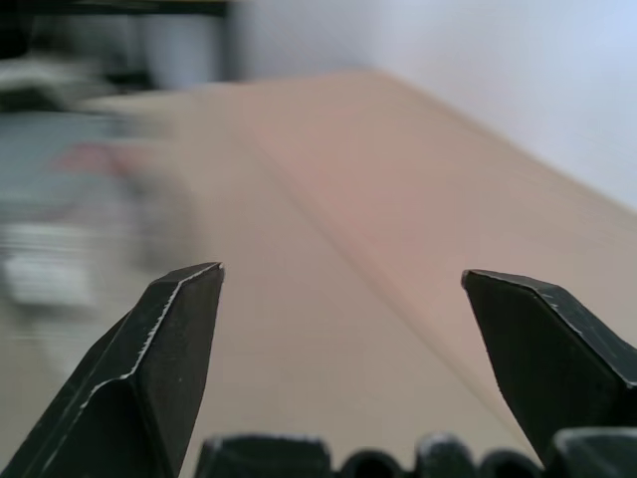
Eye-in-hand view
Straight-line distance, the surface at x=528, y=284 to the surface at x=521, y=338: 1.1cm.
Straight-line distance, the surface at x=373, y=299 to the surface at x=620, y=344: 29.3cm.
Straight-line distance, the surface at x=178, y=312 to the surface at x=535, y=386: 6.8cm.
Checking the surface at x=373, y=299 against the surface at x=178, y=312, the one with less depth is the surface at x=178, y=312.
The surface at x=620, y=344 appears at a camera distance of 6.3cm.
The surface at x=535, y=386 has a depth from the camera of 7.4cm.
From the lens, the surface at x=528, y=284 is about 7.8cm away.
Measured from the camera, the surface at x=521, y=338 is 7.8cm away.
